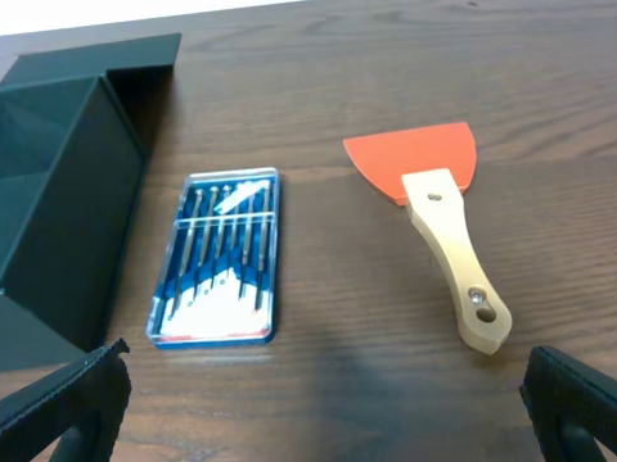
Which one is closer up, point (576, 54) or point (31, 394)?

point (31, 394)

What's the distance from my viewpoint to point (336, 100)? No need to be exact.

15 in

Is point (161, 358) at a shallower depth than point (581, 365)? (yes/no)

no

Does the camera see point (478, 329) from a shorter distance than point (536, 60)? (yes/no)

yes

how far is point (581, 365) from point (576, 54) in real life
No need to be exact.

17 in

